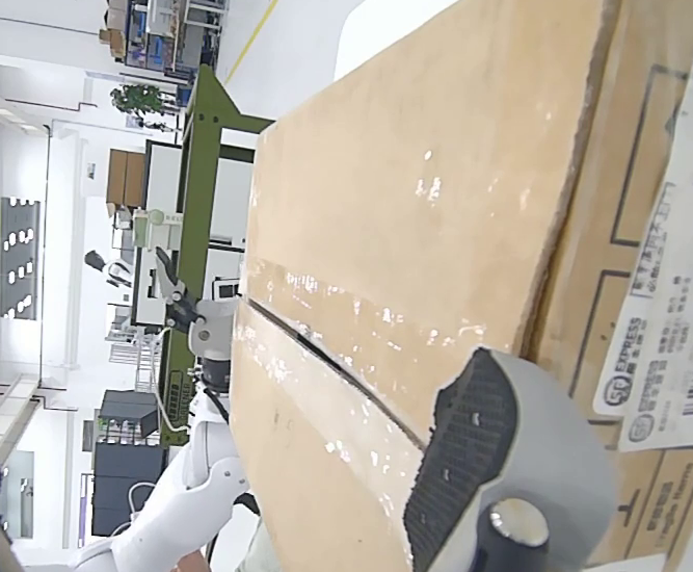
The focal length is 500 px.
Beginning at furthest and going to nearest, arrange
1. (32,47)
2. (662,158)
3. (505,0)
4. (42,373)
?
1. (42,373)
2. (32,47)
3. (505,0)
4. (662,158)

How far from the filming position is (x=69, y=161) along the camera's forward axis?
579.2cm

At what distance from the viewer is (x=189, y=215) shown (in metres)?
0.870

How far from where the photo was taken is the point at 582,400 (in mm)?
111

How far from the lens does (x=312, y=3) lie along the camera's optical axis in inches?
115.34

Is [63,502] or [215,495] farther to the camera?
[63,502]

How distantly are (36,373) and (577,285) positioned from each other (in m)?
6.955

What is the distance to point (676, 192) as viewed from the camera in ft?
0.360

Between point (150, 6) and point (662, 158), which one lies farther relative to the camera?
point (150, 6)

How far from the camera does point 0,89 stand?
5.716 metres

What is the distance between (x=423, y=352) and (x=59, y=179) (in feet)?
22.321

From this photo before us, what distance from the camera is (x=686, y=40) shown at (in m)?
0.105

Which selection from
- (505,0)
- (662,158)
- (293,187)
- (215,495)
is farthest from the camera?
(215,495)

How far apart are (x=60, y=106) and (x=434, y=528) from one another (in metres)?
7.123

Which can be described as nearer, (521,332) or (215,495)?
(521,332)

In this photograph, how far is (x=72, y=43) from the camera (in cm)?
502.7

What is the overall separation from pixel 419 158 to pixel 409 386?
65 mm

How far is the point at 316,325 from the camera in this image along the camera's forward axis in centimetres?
22.2

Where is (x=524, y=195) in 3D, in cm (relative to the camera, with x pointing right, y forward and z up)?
(3.6, 11.6, 1.9)

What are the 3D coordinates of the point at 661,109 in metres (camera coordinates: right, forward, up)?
(0.058, 0.107, 0.033)

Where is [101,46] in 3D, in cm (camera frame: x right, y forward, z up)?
(-258.1, 512.0, 255.3)

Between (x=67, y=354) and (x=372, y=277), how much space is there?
668.6cm

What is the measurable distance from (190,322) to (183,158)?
745 millimetres
